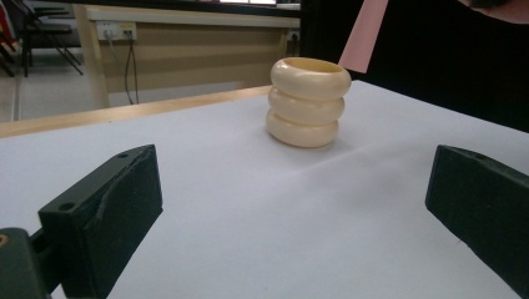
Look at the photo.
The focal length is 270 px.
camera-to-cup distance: 12.9 in.
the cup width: 3.8 in.
